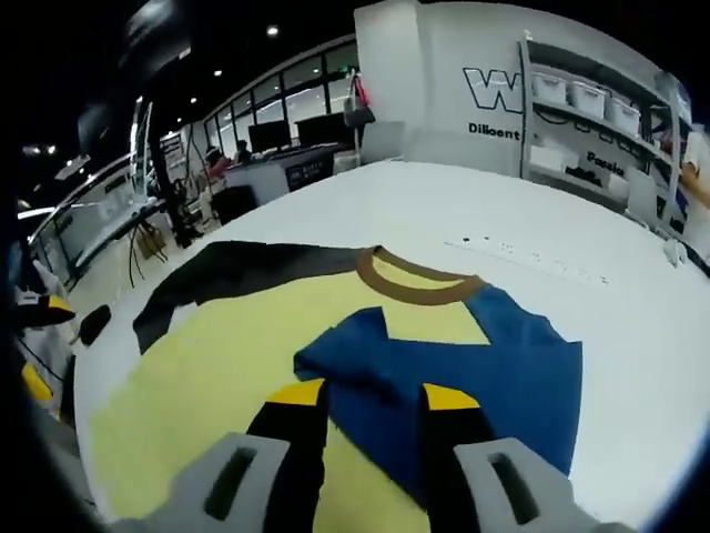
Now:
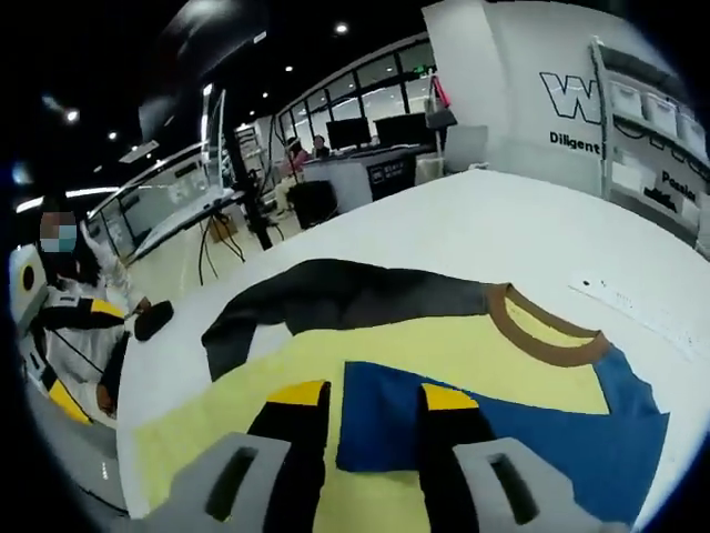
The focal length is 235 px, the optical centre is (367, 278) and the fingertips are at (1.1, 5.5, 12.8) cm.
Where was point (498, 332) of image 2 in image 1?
[364, 284]
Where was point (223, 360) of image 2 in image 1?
[150, 336]
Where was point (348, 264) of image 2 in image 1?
[239, 244]
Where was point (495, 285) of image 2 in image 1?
[365, 249]
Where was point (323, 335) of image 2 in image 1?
[222, 303]
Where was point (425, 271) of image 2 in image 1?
[301, 244]
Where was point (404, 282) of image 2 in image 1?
[284, 255]
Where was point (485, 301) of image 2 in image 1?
[353, 261]
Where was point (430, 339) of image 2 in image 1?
[304, 296]
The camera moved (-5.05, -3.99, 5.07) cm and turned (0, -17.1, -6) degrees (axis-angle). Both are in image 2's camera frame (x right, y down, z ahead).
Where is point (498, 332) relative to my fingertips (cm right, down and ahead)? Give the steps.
Same point in image 1: (364, 284)
Lens distortion: too large to triangulate
Depth ≈ 18.1 cm
Right of the camera ≈ 11.6 cm
Down from the camera ≈ 4.8 cm
From the fingertips = (right, down, depth) − fingertips = (11.6, 4.8, 18.1) − (1.1, 5.5, 12.8) = (10.5, -0.7, 5.3) cm
Would the fingertips close on that exact spot? no
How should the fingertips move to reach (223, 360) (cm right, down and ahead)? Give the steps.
Same point in image 1: (150, 336)
Lens distortion: too large to triangulate
Depth ≈ 20.4 cm
Right of the camera ≈ -15.3 cm
Down from the camera ≈ 8.7 cm
From the fingertips = (right, down, depth) − fingertips = (-15.3, 8.7, 20.4) − (1.1, 5.5, 12.8) = (-16.4, 3.2, 7.6) cm
Would the fingertips close on that exact spot? no
